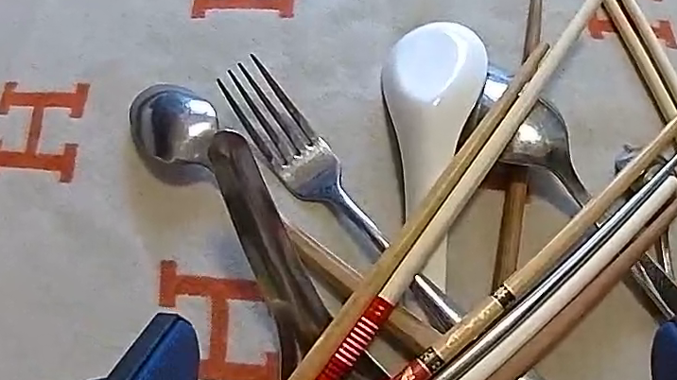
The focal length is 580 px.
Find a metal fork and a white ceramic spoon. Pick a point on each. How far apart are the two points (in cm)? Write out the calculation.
Metal fork: pixel (292, 149), depth ≈ 21.0 cm
White ceramic spoon: pixel (434, 69), depth ≈ 21.2 cm
Offset across the image ≈ 6.0 cm
Depth offset = 21.2 - 21.0 = 0.2 cm
Total distance = √(offset across the image² + depth offset²) = √(6.0² + 0.2²) = 6.0 cm
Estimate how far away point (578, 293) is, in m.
0.184
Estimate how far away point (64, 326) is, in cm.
17.4
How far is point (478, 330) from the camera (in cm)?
17.5
